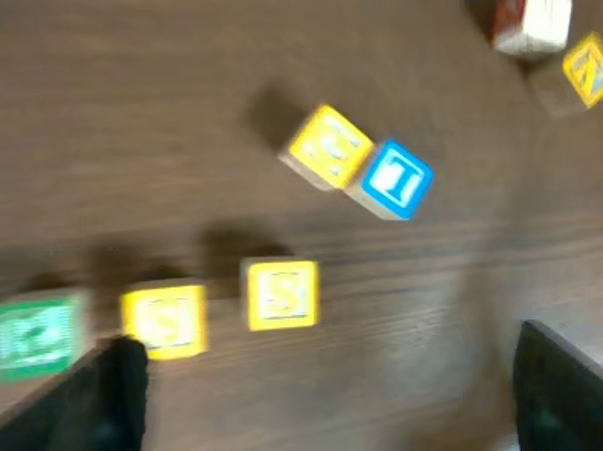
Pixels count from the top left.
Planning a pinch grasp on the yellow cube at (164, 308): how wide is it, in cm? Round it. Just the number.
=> 4
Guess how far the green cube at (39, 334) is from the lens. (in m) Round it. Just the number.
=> 0.20
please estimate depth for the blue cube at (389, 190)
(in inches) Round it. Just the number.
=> 10
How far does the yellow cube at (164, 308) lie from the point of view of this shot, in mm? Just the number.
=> 217
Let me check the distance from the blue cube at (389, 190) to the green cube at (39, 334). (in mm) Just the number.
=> 169
